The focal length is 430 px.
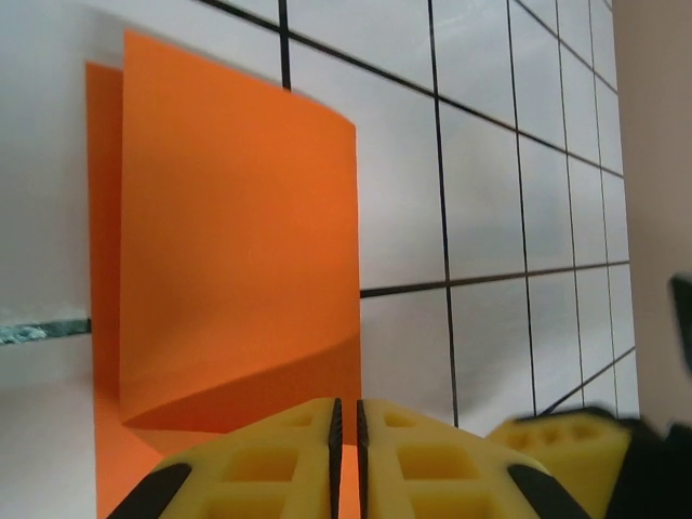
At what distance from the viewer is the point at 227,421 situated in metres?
0.132

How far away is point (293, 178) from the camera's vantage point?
0.154 m

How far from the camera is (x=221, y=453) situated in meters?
0.068

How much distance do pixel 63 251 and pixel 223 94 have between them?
0.067 metres

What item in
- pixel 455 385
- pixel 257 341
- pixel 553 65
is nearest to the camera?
pixel 257 341

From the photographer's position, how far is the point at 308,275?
158 mm

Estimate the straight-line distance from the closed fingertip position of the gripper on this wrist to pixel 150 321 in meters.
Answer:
0.062

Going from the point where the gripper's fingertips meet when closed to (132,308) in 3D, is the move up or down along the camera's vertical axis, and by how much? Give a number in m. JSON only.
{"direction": "up", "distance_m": 0.022}

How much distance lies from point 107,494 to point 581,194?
0.413 metres

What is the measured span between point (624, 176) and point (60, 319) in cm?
62.5

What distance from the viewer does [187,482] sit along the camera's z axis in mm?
60

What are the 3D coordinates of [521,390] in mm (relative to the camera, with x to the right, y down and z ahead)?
(117, 85, 281)

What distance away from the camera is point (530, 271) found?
30.1cm

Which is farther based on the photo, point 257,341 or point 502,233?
point 502,233

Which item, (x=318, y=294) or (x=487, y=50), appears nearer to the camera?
(x=318, y=294)

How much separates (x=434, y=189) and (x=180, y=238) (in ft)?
0.455

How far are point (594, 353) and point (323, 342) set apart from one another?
33.6 centimetres

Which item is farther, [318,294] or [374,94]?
[374,94]

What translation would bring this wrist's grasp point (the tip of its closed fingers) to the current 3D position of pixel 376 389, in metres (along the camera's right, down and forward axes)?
(0.013, 0.021, 0.090)

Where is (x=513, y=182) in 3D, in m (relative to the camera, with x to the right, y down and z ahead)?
(0.114, -0.054, 0.288)

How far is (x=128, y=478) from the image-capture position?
0.114 meters

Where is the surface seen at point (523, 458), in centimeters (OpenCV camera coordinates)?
(2.8, 3.1, 6.6)

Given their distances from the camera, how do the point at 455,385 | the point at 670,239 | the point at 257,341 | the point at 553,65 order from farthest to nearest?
the point at 670,239 > the point at 553,65 > the point at 455,385 > the point at 257,341

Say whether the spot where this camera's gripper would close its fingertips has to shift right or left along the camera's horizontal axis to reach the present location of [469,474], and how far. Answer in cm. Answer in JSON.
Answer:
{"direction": "right", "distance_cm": 1.8}

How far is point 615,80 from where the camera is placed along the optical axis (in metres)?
0.503

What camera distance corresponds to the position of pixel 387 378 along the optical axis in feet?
0.618

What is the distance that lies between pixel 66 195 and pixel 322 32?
0.383 feet
